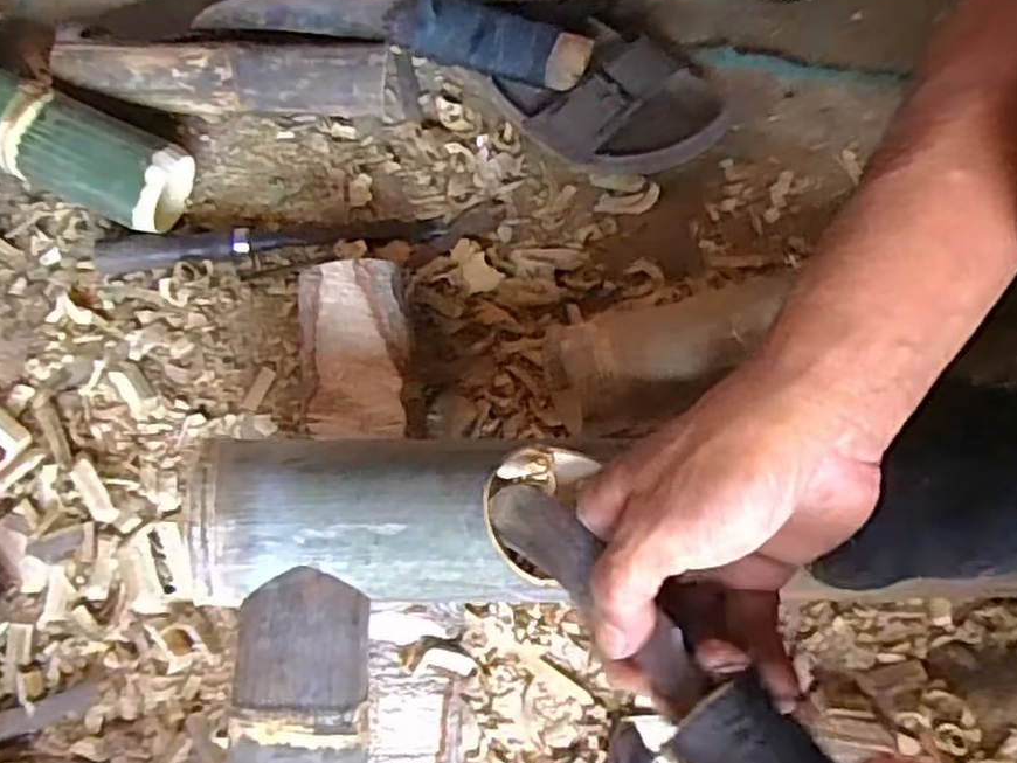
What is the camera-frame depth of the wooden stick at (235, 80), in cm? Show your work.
Edges: (52, 77), (418, 84)
True size across the view ≈ 26.8 cm
Size in pixels = √((418 − 52)² + (84 − 77)²) = 366 px
Focal length ≈ 820 px
Distance = focal length × true size ÷ size in pixels = 820 × 26.8 ÷ 366 = 60.0 cm
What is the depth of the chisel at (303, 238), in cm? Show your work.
Edges: (91, 258), (502, 215)
True size across the view ≈ 28.9 cm
Size in pixels = √((502 − 91)² + (258 − 215)²) = 413 px
Distance = focal length × true size ÷ size in pixels = 820 × 28.9 ÷ 413 = 57.4 cm
